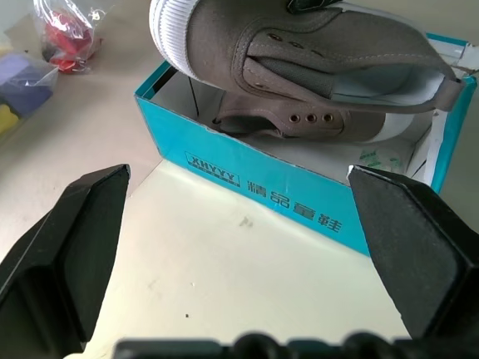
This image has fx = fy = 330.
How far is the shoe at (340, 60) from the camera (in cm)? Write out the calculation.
Actual span ≈ 17.0 cm
Endpoints: (152, 1), (457, 97)
Span in pixels = √((457 - 152)² + (97 - 1)²) = 320 px
Depth = focal length · actual span / span in pixels = 330 · 17.0 / 320 = 17.5 cm
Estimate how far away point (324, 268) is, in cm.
24.9
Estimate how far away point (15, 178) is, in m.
0.350
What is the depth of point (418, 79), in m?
0.172
